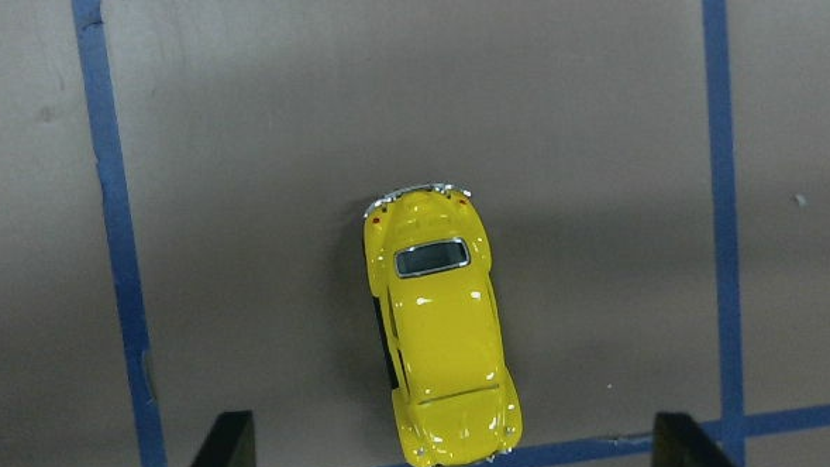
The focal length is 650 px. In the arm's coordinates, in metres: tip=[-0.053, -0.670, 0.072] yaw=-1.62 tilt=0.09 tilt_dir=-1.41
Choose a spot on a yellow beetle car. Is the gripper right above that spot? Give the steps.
Yellow beetle car: at (440, 332)
Where the gripper would land: (417, 341)
Offset right in the picture ≈ 0.008 m
Offset up in the picture ≈ 0.002 m
Picture right, in the arm's axes = (cos(yaw), sin(yaw)) = (cos(-1.62), sin(-1.62)) = (-0.049, -0.999)
Picture up, in the arm's axes = (-sin(yaw), cos(yaw)) = (0.999, -0.049)
Move = offset right * picture right + offset up * picture up = 0.008 * (-0.049, -0.999) + 0.002 * (0.999, -0.049) = (0.002, -0.008) m
Goal = tip + move = (-0.053, -0.670) + (0.002, -0.008) = (-0.051, -0.678) m
Length of the move = sqrt(0.002^2 + (-0.008)^2) = 0.008 m
Lined up (within 0.02 m)? 0.008 < 0.02, so yes
